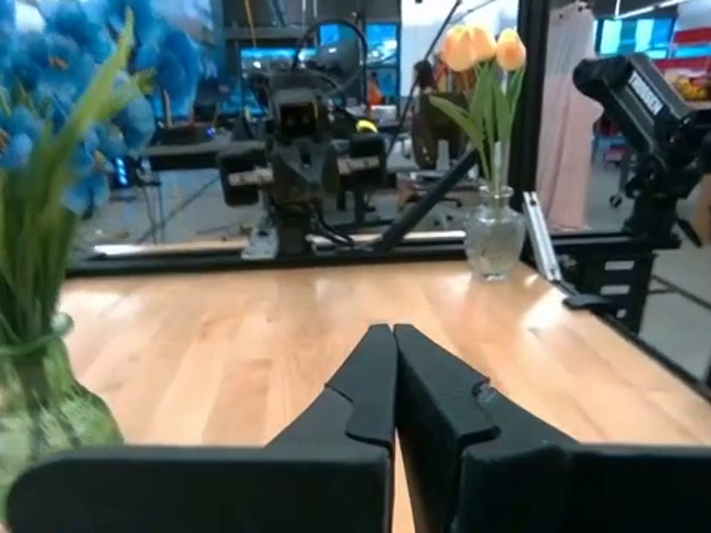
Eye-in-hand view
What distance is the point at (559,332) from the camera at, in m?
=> 0.541 metres
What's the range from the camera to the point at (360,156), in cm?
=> 55.8 centimetres
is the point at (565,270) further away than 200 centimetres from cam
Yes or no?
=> no
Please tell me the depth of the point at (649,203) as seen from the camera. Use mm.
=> 816 millimetres
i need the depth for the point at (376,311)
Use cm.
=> 60.9 centimetres
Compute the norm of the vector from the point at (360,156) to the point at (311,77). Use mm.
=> 118 millimetres
